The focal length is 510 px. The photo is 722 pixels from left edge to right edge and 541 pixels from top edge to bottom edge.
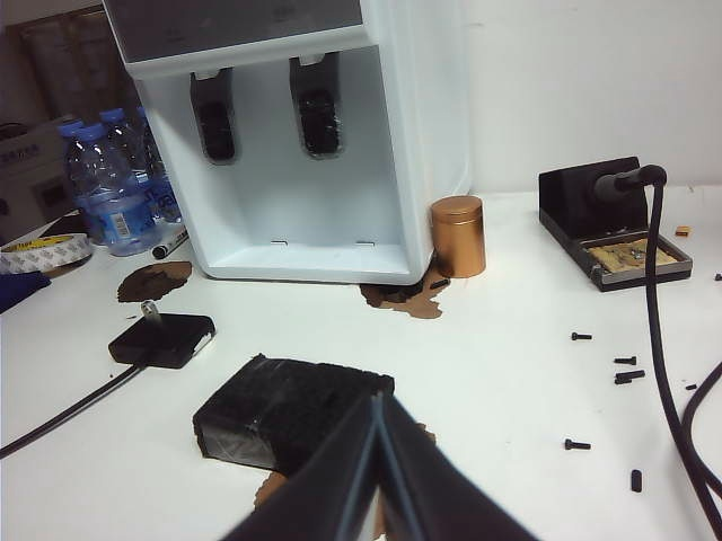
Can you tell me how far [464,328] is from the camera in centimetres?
40.2

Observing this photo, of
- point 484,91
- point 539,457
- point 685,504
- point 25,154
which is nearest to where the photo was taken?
point 685,504

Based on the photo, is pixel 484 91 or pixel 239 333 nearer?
pixel 239 333

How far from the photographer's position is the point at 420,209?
43.8cm

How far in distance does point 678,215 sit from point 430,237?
0.256m

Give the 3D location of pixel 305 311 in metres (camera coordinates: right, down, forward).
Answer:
(-0.056, 0.038, 0.462)

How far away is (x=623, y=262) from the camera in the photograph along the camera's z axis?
426 millimetres

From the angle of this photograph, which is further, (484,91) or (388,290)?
(484,91)

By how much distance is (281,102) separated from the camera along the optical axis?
44.9cm

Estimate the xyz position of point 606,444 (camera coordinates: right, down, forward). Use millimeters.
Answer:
(136, 100, 293)

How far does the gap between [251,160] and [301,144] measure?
0.304 ft

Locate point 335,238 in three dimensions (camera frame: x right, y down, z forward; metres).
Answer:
(-0.033, -0.032, 0.526)

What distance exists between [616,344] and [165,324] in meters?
0.357

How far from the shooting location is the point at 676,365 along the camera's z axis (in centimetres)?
33.7

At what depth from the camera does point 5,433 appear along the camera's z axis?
37.8 centimetres

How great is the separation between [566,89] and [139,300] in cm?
51.6

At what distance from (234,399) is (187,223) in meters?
0.261

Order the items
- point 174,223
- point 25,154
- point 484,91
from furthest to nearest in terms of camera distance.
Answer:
point 25,154 > point 174,223 > point 484,91

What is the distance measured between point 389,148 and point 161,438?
0.285m

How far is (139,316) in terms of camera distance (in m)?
0.507

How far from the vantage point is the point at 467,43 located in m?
0.578

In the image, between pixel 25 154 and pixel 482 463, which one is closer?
pixel 482 463

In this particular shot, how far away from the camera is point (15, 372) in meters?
0.451
